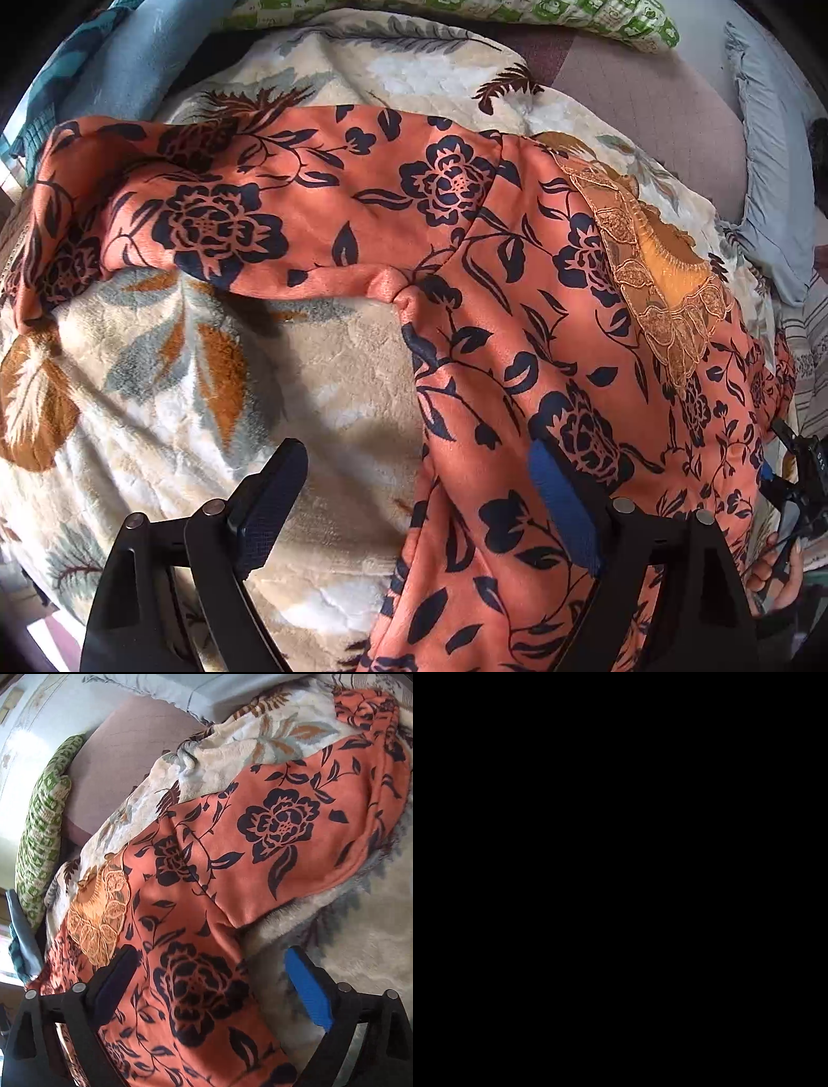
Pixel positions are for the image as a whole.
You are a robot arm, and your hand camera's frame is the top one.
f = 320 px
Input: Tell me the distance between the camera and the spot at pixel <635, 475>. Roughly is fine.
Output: 172 mm.
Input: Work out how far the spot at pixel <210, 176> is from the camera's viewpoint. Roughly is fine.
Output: 182 mm.
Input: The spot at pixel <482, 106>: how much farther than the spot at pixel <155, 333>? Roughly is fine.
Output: 79 mm.
